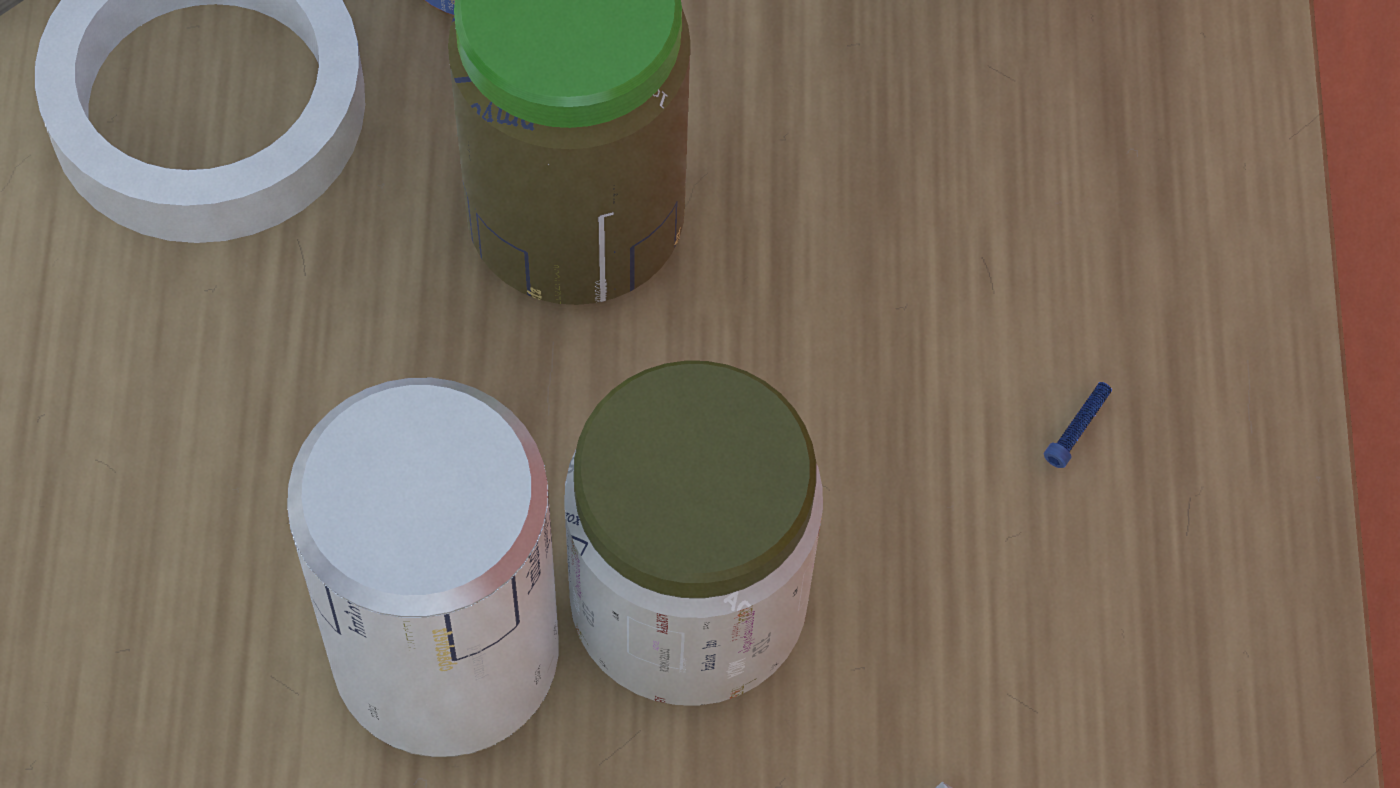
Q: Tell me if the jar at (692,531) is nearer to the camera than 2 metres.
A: yes
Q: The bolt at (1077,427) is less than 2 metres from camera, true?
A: yes
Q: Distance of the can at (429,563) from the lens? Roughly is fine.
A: 0.69 metres
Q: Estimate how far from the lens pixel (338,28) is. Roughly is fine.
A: 0.88 metres
